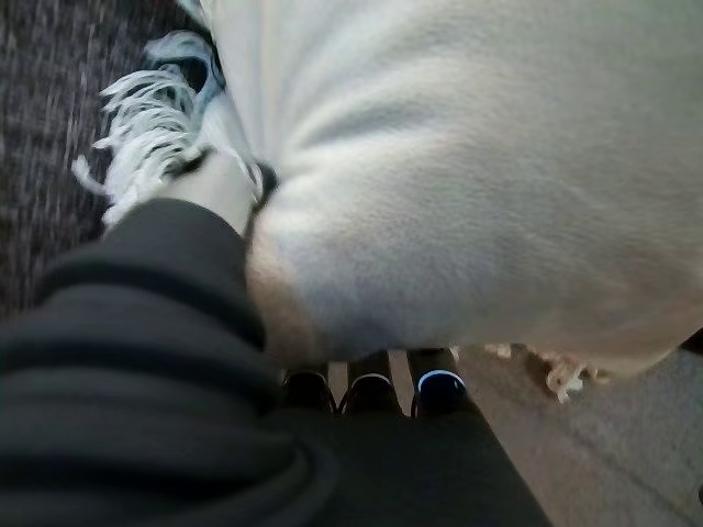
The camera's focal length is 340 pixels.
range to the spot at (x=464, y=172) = 0.080m
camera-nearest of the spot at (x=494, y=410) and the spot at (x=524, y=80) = The spot at (x=524, y=80)
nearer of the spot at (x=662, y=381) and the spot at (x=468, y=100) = The spot at (x=468, y=100)
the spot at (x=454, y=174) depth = 0.080m
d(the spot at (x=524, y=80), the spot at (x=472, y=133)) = 0.014m
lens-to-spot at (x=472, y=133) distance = 0.077m
